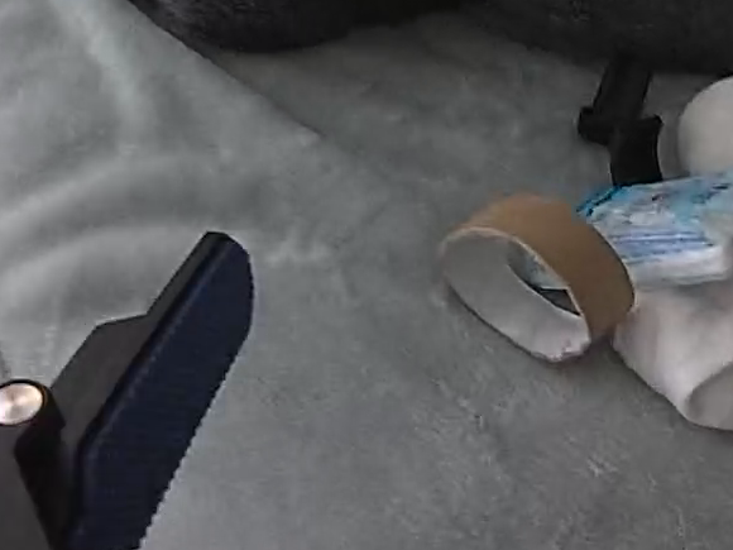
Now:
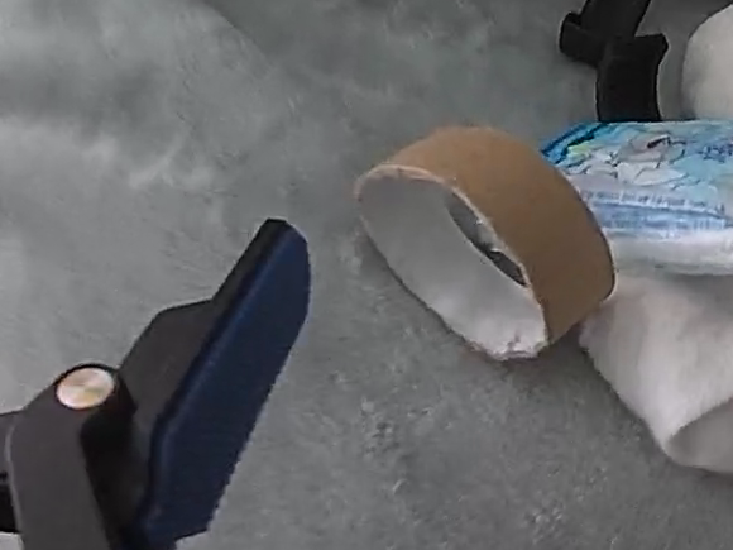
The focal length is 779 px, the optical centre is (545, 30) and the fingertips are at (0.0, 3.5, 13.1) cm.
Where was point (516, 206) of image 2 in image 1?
[559, 248]
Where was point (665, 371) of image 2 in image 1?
[675, 354]
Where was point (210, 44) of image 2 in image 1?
[310, 155]
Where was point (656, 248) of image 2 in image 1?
[660, 268]
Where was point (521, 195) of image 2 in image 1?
[562, 241]
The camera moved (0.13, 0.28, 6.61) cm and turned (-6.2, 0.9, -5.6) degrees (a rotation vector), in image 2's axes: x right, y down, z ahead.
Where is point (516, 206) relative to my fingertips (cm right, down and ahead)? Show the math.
Match in image 1: (559, 248)
Lens distortion: too large to triangulate
Depth ≈ 14.3 cm
Right of the camera = (x - centre x) * depth / focal length = (516 - 545) * 14.3 / 779 = -0.5 cm
Down from the camera = (y - centre y) * depth / focal length = (206 - 30) * 14.3 / 779 = 3.2 cm
From the fingertips = (right, down, depth) - fingertips = (-0.5, 3.2, 14.3) - (0.0, 3.5, 13.1) = (-0.5, -0.3, 1.2) cm
Between the fingers? maybe
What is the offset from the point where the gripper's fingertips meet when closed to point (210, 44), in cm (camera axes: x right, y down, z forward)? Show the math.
Match in image 1: (310, 155)
Lens distortion: too large to triangulate
Depth ≈ 19.4 cm
Right of the camera ≈ -8.9 cm
Down from the camera ≈ 0.4 cm
From the fingertips = (right, down, depth) - fingertips = (-8.9, 0.4, 19.4) - (0.0, 3.5, 13.1) = (-8.9, -3.1, 6.3) cm
Between the fingers? no
